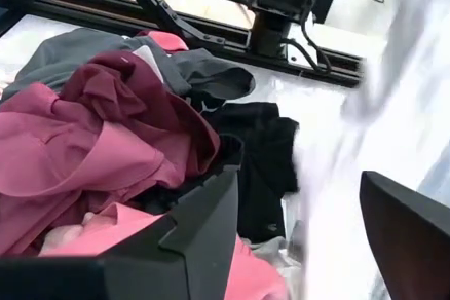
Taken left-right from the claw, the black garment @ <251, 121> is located 3.0 centimetres to the left.
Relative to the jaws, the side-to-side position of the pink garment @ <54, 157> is 16.5 centimetres to the left.
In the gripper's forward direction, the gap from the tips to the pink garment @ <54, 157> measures 12.3 centimetres.
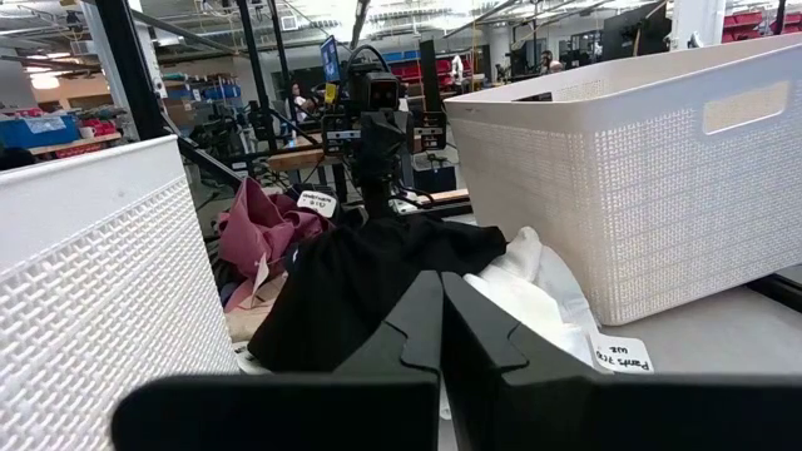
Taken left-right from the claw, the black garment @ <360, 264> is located 4.7 centimetres to the left.
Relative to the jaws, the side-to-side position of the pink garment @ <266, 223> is 17.4 centimetres to the left.
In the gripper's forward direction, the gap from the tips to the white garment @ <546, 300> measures 19.9 centimetres.
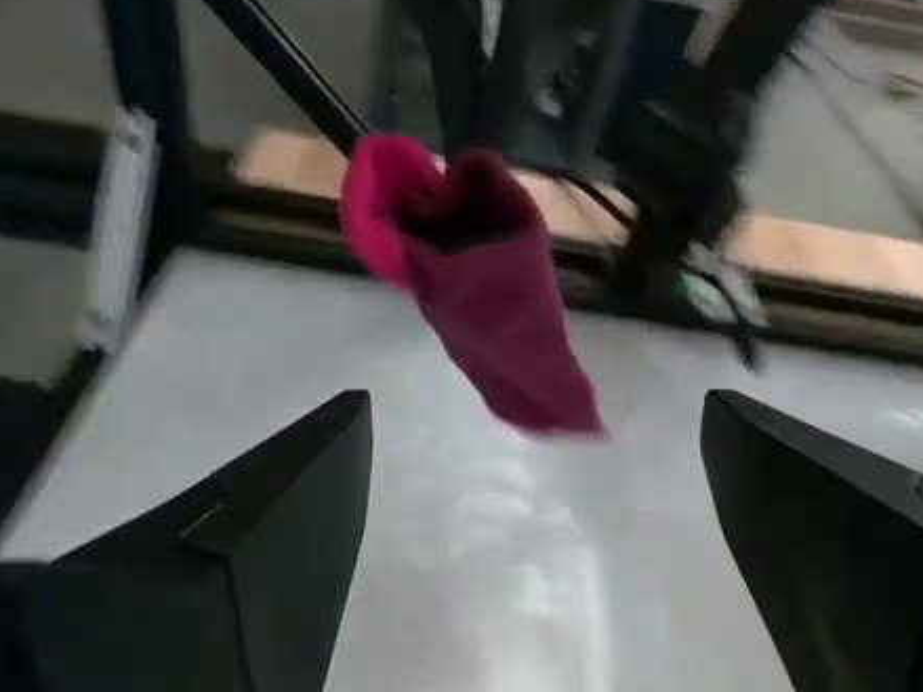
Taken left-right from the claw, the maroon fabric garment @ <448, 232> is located 1.6 centimetres to the left.
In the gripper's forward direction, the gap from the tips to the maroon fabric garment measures 9.7 centimetres.
